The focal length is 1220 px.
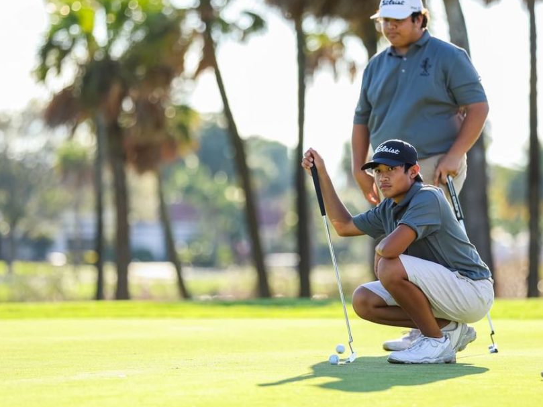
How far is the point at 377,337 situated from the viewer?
8302 mm

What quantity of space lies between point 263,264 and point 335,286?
654 centimetres

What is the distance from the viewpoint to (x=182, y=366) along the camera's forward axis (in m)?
5.82

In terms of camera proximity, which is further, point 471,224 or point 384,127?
point 471,224

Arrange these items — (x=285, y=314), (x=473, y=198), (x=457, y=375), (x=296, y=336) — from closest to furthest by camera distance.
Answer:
1. (x=457, y=375)
2. (x=296, y=336)
3. (x=285, y=314)
4. (x=473, y=198)

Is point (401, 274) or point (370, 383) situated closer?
point (370, 383)

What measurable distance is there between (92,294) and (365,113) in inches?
1478

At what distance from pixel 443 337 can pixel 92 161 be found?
5557 centimetres

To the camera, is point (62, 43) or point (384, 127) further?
point (62, 43)

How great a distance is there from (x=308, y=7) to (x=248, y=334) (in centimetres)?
1777

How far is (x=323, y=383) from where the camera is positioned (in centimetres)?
505

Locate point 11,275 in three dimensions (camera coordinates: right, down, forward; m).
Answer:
(-9.97, 2.75, 46.72)

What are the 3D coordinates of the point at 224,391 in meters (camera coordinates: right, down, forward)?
(-0.18, 0.74, 4.74)

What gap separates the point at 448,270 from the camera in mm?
6292

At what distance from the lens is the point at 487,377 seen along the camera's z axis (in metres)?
5.32

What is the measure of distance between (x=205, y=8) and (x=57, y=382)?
2700 centimetres

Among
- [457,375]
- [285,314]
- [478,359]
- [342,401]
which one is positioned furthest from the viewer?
[285,314]

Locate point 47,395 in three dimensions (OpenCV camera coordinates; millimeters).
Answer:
(-863, 743, 4701)

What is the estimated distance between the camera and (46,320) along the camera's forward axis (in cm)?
1097

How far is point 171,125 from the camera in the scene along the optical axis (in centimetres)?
3664

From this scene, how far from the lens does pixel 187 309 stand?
1465 centimetres

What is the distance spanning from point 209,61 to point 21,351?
24.5 m

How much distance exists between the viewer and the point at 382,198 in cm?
719
